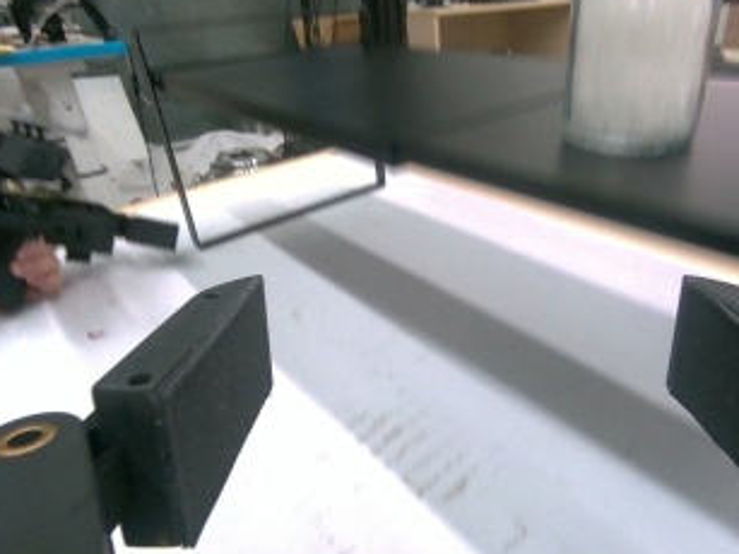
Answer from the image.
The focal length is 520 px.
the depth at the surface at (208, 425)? about 7.7 centimeters
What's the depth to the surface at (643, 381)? about 32.3 centimeters
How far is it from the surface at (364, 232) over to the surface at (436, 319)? about 18.7 centimeters
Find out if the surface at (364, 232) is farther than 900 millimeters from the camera no
